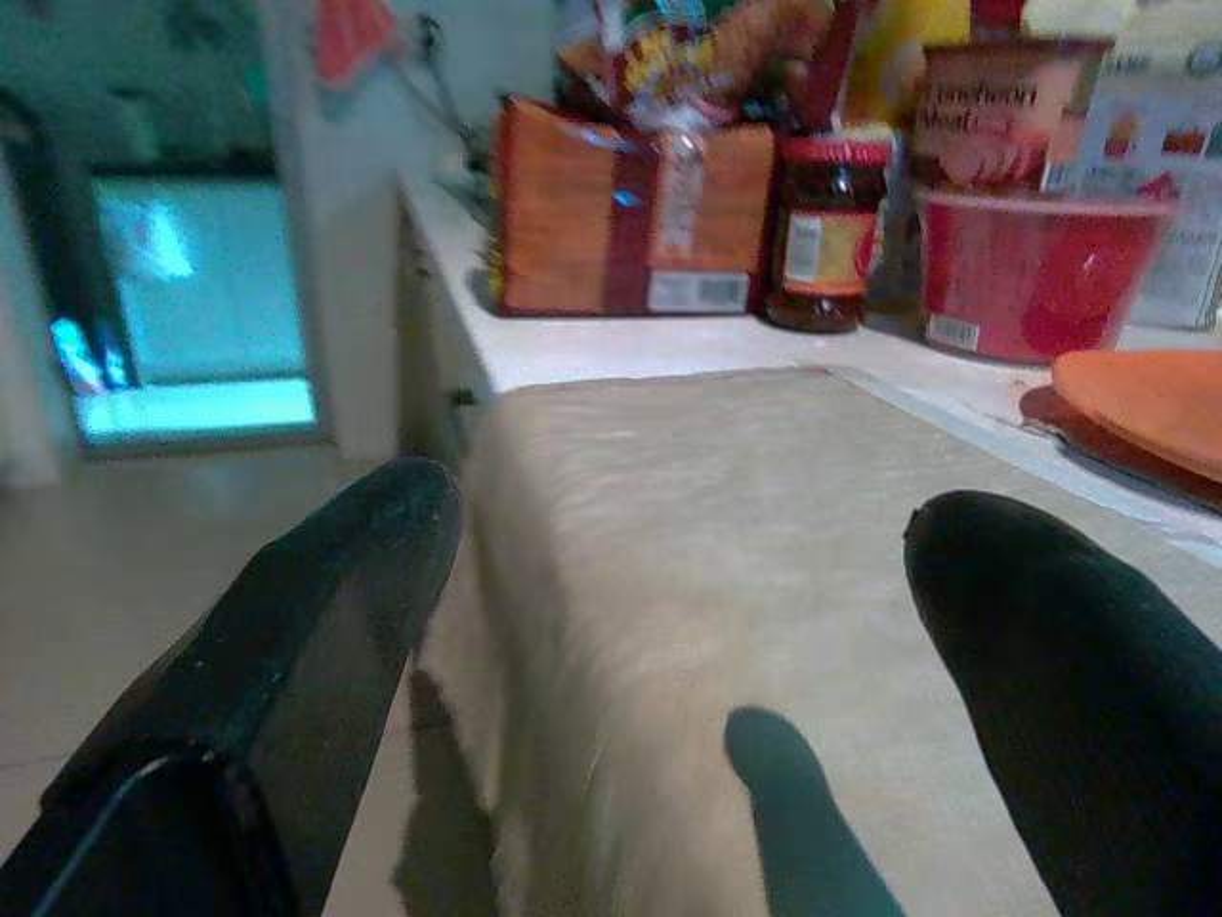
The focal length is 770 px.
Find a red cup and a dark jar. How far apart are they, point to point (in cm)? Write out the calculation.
Red cup: at (1033, 277), depth ≈ 39.3 cm
Dark jar: at (833, 186), depth ≈ 42.2 cm
Difference in the image plane ≈ 11.1 cm
Depth difference = 42.2 - 39.3 = 2.9 cm
Straight-line distance = √(difference in the image plane² + depth difference²) = √(11.1² + 2.9²) = 11.5 cm
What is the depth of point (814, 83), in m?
0.44
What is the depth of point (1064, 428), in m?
0.32
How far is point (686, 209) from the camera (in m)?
0.45
